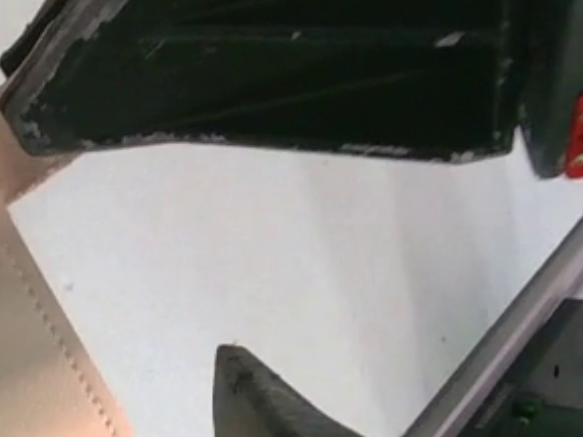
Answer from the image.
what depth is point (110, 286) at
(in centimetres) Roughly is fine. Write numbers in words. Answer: twenty-two centimetres
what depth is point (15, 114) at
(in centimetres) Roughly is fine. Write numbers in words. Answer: fifteen centimetres
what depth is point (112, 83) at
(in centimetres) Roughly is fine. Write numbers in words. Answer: fourteen centimetres
